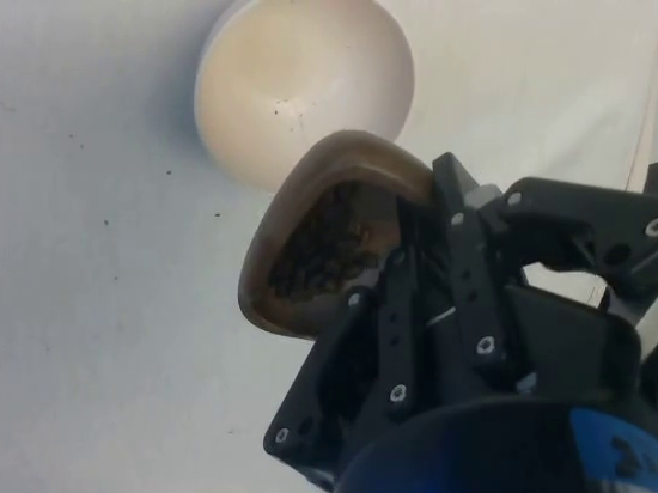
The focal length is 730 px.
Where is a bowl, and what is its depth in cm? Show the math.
Location: (294, 72)
Endpoints: (195, 95), (413, 95)
Apparent span = 413 - 195 = 218 px
Physical span ≈ 11.9 cm
Depth = focal length * physical span / apparent span = 730 * 11.9 / 218 = 39.8 cm
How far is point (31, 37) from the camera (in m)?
0.368
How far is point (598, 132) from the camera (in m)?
0.522
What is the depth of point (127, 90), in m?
0.401
